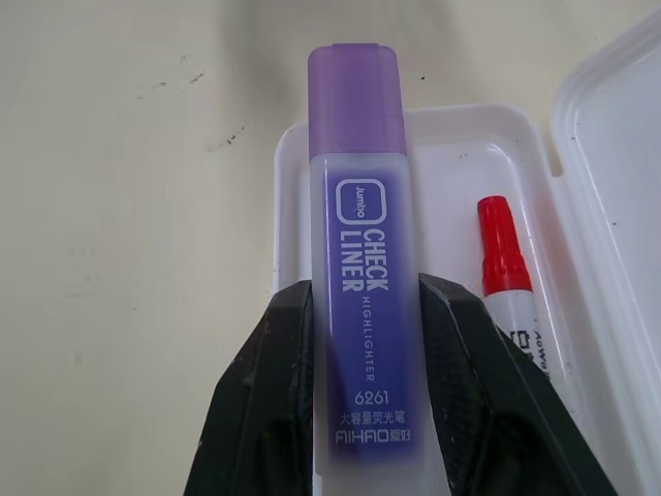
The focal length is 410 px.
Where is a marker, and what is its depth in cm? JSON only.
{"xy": [508, 300], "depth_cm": 12.1}
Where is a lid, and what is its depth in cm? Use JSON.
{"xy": [354, 98], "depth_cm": 10.3}
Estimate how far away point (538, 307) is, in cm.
12.9
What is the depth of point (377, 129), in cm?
10.0
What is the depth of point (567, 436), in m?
0.06
